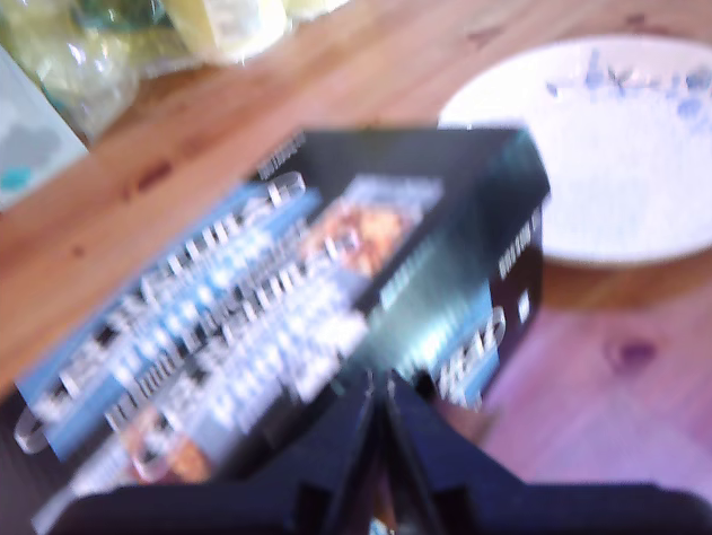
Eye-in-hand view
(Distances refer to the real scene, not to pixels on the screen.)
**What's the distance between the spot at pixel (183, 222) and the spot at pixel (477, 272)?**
Somewhere around 283 millimeters.

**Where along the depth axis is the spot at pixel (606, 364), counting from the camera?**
It's roughly 243 millimeters from the lens.

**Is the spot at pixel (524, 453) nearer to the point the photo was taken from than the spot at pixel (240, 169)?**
Yes.

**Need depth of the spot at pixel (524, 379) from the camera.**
The spot at pixel (524, 379) sits about 248 millimeters away.

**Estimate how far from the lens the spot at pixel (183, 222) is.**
Maybe 400 millimeters.

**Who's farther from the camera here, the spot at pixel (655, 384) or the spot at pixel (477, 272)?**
The spot at pixel (655, 384) sits farther back.

